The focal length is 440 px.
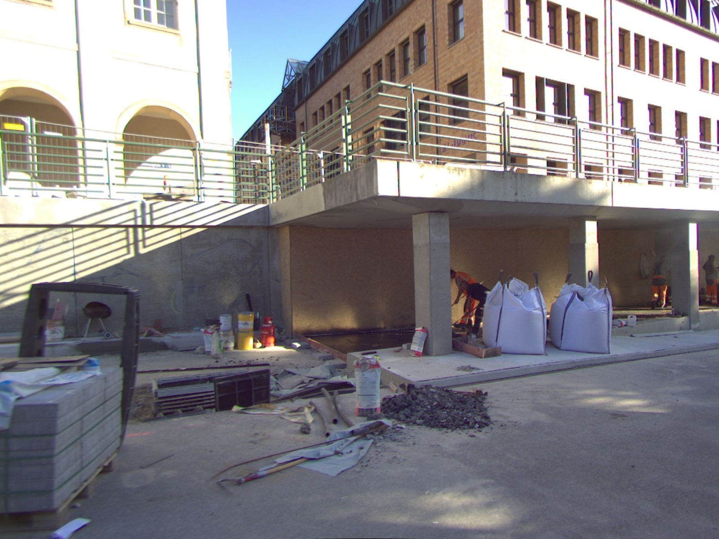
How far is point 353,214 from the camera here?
30.3 feet

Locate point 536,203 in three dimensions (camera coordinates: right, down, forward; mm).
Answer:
(3337, -1196, 8294)

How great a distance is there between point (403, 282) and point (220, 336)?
16.6 feet

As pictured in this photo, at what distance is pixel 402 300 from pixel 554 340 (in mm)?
4511

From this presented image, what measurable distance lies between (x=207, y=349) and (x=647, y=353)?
323 inches

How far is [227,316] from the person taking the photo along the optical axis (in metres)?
9.17

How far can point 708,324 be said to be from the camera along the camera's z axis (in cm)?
1154

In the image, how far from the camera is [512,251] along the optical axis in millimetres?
13952

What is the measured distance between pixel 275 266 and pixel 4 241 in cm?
524

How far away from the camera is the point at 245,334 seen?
9.23 meters

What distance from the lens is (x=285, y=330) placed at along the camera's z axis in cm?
1054

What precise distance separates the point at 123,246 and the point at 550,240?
1262 centimetres

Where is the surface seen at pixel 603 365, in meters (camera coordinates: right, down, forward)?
(3.81, 1.45, 6.82)

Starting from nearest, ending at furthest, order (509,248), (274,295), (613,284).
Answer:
(274,295) < (509,248) < (613,284)

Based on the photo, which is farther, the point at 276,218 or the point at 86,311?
the point at 276,218

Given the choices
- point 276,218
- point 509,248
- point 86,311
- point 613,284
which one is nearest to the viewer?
point 86,311

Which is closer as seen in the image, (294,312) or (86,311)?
(86,311)

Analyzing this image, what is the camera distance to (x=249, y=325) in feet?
31.0

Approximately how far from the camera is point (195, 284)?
10.1 meters

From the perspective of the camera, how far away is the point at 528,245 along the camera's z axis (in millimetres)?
14261

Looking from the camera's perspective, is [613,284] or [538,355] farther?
[613,284]

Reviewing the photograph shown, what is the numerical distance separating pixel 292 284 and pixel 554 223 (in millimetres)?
9154

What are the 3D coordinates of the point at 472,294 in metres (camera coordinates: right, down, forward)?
(2.89, 0.61, 11.27)
